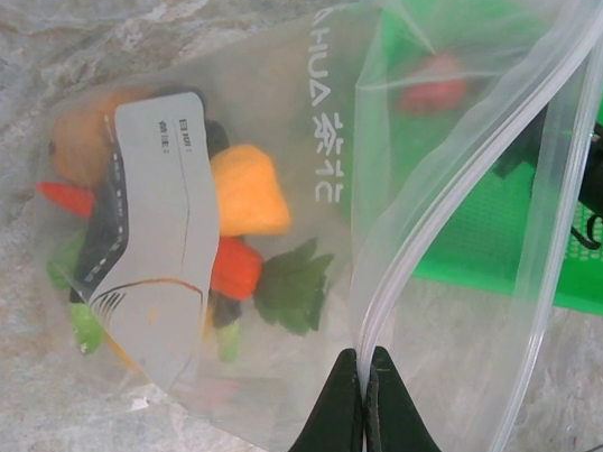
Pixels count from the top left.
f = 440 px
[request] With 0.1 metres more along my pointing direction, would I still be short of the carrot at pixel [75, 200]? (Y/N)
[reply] Y
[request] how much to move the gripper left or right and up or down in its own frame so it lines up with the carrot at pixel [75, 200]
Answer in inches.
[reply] left 7.5 inches, then down 1.9 inches
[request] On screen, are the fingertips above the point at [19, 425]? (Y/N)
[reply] Y
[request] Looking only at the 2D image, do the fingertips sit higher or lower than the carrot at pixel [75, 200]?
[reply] lower
